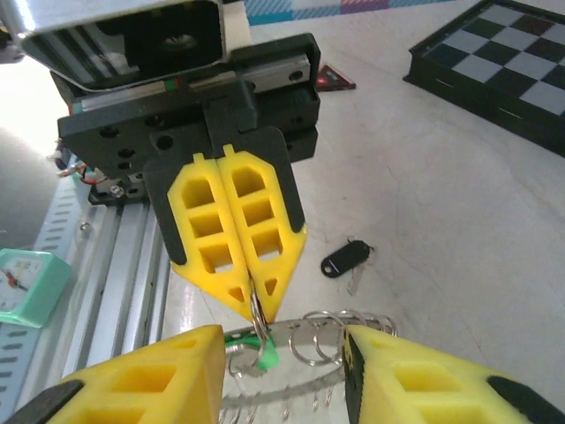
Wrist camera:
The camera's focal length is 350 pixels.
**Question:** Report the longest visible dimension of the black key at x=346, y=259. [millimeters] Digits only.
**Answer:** 49

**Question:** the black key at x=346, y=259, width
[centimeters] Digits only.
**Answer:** 2.2

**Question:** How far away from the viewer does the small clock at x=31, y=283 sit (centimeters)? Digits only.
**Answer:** 30.0

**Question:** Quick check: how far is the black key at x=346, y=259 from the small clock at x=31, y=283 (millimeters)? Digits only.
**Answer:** 278

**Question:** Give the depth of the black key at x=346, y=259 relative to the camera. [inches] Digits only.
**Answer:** 12.3

